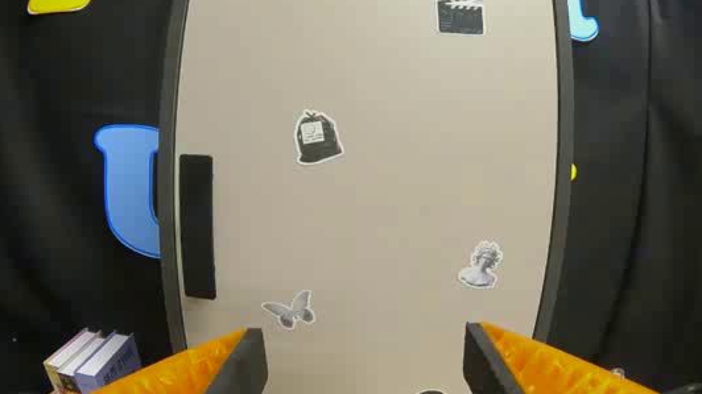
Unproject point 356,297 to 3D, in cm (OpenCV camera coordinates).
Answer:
(0.5, 10.9, 39.8)

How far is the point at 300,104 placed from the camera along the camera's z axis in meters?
0.37

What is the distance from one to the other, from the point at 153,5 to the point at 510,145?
2.528 ft

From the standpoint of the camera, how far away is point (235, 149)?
0.38 metres

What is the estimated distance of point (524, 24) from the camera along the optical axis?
1.175 ft

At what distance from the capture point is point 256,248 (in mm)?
389

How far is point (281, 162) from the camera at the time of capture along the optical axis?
0.38 m

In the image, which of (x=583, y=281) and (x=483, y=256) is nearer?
(x=483, y=256)

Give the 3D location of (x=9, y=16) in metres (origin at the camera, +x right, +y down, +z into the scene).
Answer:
(-0.782, -0.429, 0.661)

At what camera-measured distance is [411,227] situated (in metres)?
0.39

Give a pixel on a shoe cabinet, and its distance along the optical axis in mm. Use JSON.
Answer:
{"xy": [363, 170], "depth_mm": 379}

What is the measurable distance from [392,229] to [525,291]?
0.509 feet

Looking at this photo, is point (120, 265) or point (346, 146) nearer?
point (346, 146)

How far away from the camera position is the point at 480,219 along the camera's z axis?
0.39 metres

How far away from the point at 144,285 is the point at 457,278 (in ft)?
2.19

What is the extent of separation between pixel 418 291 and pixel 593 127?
83.7cm

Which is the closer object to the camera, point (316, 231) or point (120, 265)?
point (316, 231)

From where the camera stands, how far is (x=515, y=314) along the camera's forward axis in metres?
0.40
